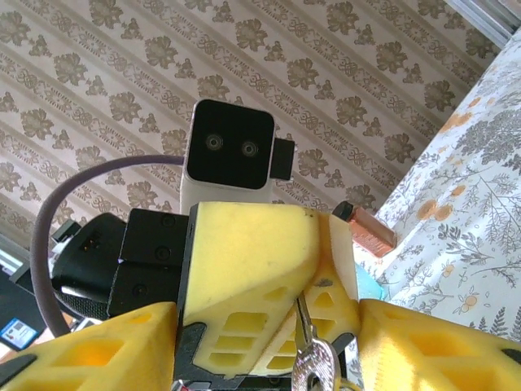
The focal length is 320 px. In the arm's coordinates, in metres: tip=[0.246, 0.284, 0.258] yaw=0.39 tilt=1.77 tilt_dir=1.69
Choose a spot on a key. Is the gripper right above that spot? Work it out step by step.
Key: at (317, 366)
Going straight down, the gripper lands at: (292, 334)
Offset right in the image ~ 0.007 m
Offset up in the image ~ -0.027 m
Image right, in the arm's axes = (cos(yaw), sin(yaw)) = (cos(0.39), sin(0.39)) = (0.925, 0.380)
Image up, in the arm's axes = (-sin(yaw), cos(yaw)) = (-0.380, 0.925)
Move = offset right * image right + offset up * image up = 0.007 * (0.925, 0.380) + (-0.027) * (-0.380, 0.925) = (0.017, -0.022) m
Target = tip + move = (0.246, 0.284) + (0.017, -0.022) = (0.263, 0.262) m
Length of the move = sqrt(0.017**2 + (-0.022)**2) = 0.028 m
Lined up (within 0.02 m)? 0.028 >= 0.02, so no
